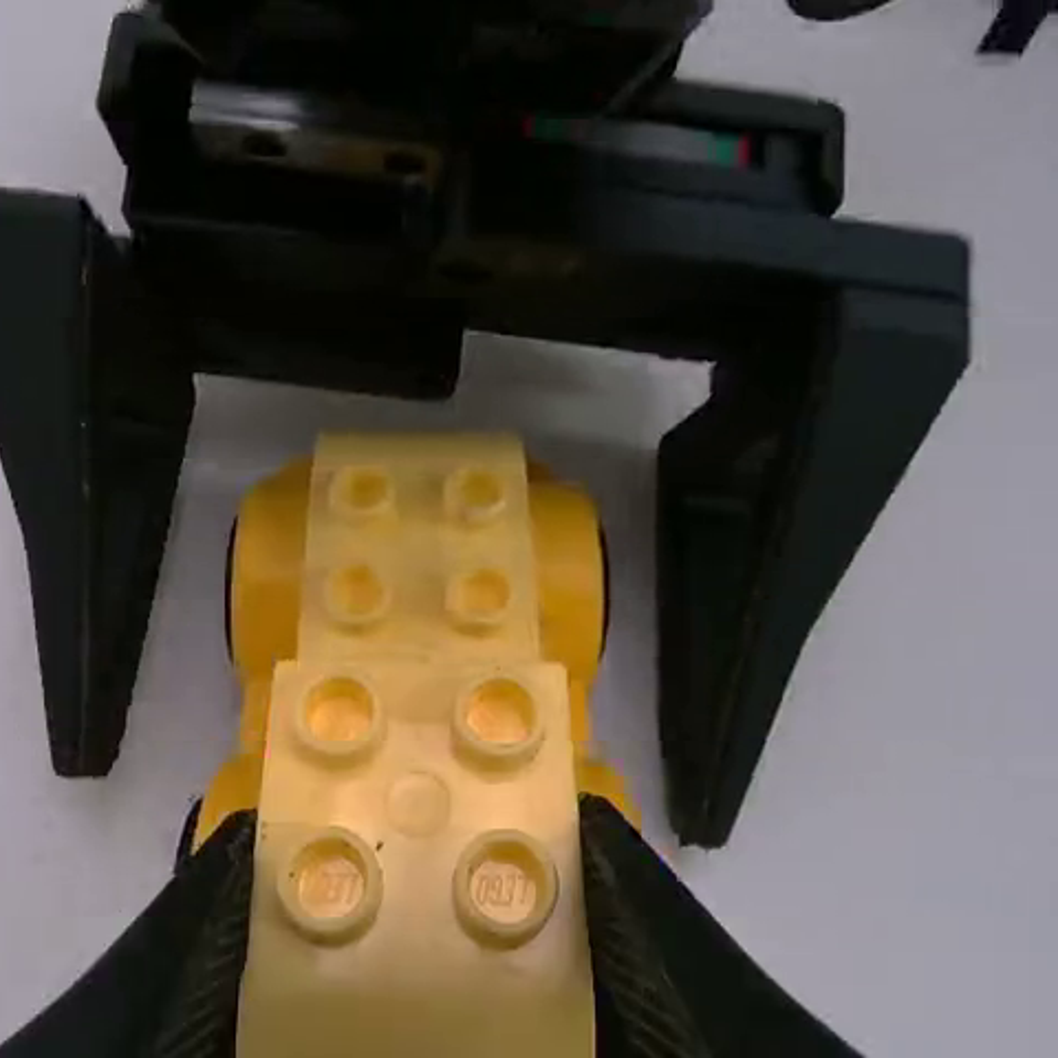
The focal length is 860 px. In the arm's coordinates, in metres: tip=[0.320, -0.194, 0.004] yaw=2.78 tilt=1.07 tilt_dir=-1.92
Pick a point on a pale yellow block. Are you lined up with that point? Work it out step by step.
Pale yellow block: pixel (417, 805)
Where the gripper would land if it went straight down: (417, 849)
Error right in the picture ≈ 0.001 m
Error up in the picture ≈ 0.001 m
Picture right, in the arm's axes = (cos(yaw), sin(yaw)) = (cos(2.78), sin(2.78)) = (-0.935, 0.354)
Picture up, in the arm's axes = (-sin(yaw), cos(yaw)) = (-0.354, -0.935)
Move = error right × picture right + error up × picture up = 0.001 × (-0.935, 0.354) + 0.001 × (-0.354, -0.935) = (-0.001, -0.001) m
New position = tip + move = (0.320, -0.194) + (-0.001, -0.001) = (0.319, -0.195) m
Length of the move = √((-0.001)² + (-0.001)²) = 0.001 m
Lined up (within 0.02 m)? 0.001 < 0.02, so yes
